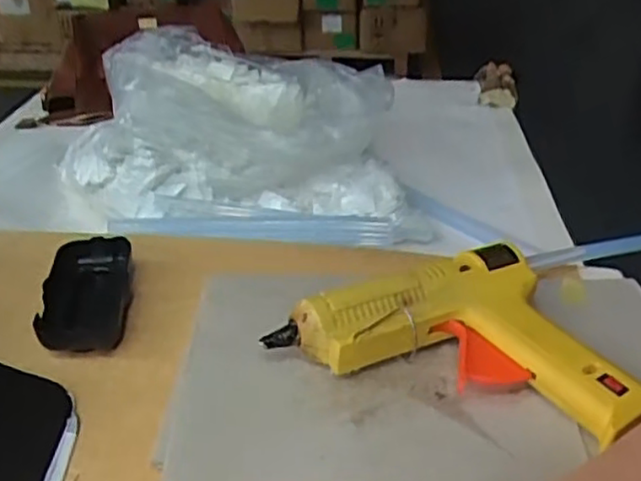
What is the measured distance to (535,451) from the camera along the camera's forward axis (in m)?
0.36

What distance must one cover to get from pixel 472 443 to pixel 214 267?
0.754 ft

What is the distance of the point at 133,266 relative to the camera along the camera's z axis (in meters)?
0.50

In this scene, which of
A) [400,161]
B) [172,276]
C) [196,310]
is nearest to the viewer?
[196,310]

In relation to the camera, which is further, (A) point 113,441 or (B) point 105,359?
(B) point 105,359

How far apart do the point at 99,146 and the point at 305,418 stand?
1.360 ft

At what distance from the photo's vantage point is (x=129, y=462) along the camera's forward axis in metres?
0.36

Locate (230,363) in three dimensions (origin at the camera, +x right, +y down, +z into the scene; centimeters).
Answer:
(-5.4, 7.4, 40.8)

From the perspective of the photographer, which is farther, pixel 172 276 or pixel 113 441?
pixel 172 276

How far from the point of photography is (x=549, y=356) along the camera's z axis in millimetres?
390

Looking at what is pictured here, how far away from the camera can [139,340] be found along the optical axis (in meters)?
0.44

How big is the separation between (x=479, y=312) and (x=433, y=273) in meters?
0.04

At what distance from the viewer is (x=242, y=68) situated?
29.95 inches

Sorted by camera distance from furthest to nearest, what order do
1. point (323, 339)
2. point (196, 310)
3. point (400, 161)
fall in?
1. point (400, 161)
2. point (196, 310)
3. point (323, 339)

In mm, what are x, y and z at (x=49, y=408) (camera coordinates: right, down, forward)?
(-151, 94, 379)

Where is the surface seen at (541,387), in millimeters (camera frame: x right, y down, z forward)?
(127, 84, 390)

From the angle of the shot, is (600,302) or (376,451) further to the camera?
(600,302)

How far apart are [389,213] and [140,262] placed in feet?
0.88

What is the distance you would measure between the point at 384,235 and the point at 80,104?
531 millimetres

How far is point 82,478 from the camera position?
0.35 meters

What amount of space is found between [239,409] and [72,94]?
2.347 feet

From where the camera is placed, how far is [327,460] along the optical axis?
350 mm

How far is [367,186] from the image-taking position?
0.69 metres
